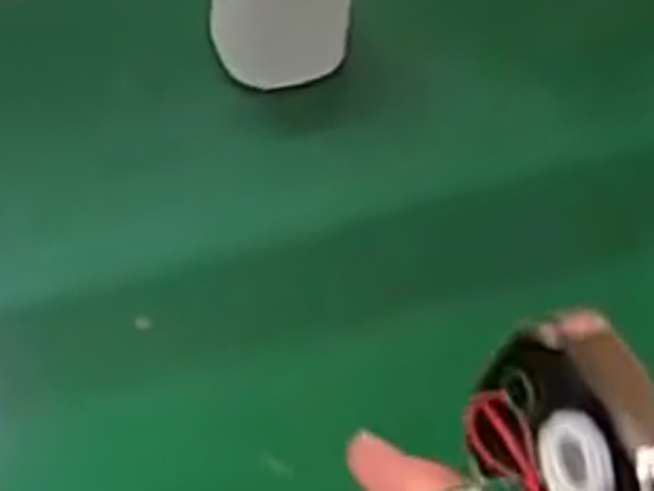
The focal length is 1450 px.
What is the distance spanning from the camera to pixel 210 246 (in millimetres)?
670

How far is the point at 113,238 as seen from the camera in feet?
2.175

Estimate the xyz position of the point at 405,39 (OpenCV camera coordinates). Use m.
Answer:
(0.038, -0.101, 0.726)

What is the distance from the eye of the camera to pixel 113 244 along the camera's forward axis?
26.10 inches

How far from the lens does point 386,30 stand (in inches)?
28.67

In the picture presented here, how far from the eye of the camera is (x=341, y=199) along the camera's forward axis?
678 millimetres

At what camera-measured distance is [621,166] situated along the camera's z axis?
2.294ft

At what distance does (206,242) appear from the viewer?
66.9 centimetres

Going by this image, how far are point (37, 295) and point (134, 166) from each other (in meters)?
0.074

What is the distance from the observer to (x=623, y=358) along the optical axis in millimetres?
271

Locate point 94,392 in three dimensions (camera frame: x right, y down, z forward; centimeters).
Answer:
(-10.8, 6.8, 66.3)

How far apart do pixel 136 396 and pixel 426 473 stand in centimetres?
36.5

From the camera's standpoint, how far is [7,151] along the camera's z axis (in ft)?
2.144

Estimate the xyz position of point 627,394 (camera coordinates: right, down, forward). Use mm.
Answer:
(55, 28, 270)

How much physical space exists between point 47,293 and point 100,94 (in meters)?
0.094
